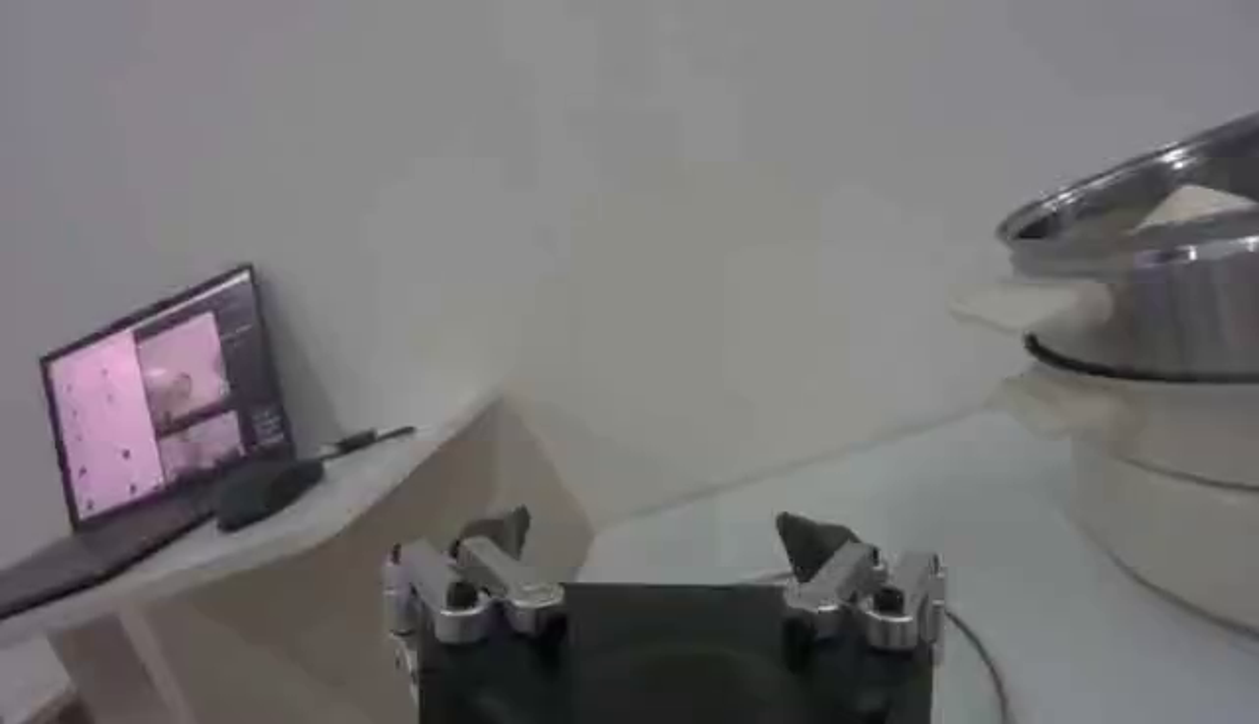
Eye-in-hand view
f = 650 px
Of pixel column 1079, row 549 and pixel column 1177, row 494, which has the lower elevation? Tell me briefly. The one that's lower is pixel column 1079, row 549.
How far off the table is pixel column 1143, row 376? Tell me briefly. Measured up from the table, pixel column 1143, row 376 is at 154 mm.
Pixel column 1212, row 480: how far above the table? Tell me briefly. Relative to the table, the height of pixel column 1212, row 480 is 97 mm.
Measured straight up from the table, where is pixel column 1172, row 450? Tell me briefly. Pixel column 1172, row 450 is 111 mm above the table.
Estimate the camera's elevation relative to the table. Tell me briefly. The lens's height over the table is 309 mm.
